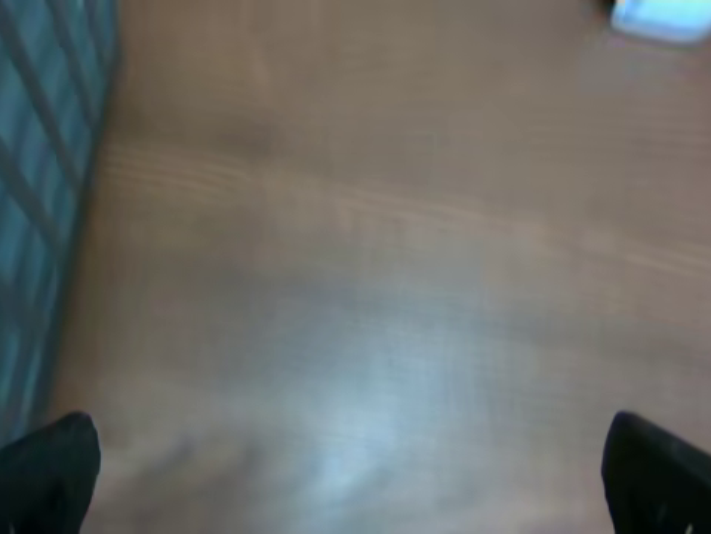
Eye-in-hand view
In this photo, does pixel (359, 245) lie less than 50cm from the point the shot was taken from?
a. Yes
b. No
a
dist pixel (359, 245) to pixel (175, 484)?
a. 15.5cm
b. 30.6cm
a
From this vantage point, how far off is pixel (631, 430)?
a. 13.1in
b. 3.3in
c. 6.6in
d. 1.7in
b
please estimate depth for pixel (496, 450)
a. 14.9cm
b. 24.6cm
b
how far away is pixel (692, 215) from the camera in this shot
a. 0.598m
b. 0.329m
b
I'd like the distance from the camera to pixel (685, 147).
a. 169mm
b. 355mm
b
